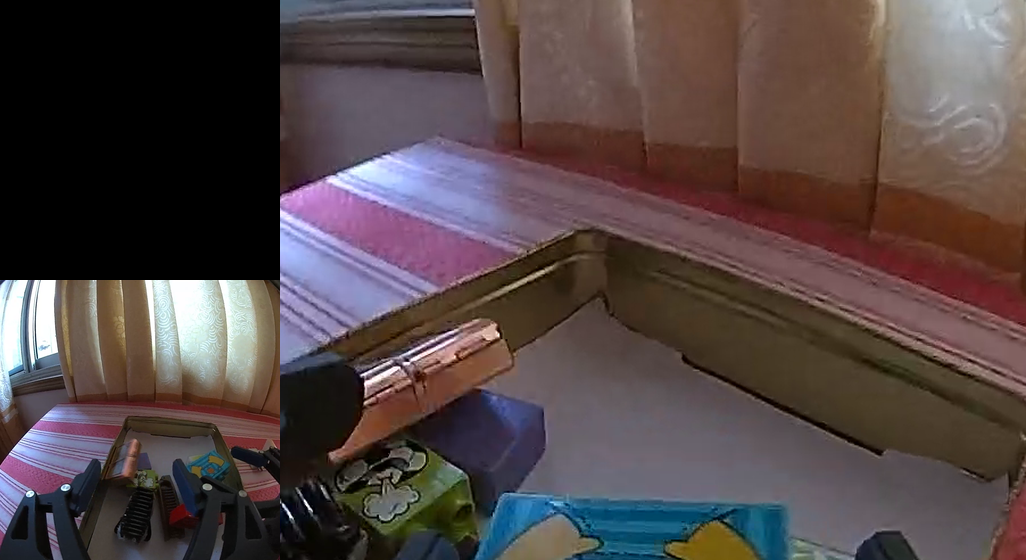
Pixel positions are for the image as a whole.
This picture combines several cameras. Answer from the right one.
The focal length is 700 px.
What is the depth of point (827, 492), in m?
0.225
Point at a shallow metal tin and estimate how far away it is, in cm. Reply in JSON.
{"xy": [825, 359], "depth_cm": 24.1}
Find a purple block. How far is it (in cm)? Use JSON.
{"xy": [508, 427], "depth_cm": 22.0}
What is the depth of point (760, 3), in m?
0.357
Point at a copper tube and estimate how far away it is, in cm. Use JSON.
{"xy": [430, 378], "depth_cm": 20.1}
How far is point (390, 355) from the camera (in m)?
0.221
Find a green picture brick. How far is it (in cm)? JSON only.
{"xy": [405, 485], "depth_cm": 18.0}
